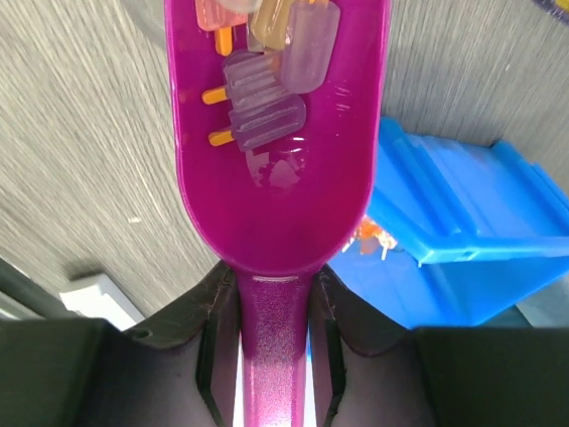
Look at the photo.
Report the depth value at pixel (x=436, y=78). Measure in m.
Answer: 0.255
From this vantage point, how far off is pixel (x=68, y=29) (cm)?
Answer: 16.8
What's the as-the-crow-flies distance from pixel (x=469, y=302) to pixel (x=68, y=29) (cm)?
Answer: 38.3
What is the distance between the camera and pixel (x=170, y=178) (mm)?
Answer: 261
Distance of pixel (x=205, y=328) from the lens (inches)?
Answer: 2.9
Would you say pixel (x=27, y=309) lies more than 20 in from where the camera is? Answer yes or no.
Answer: no
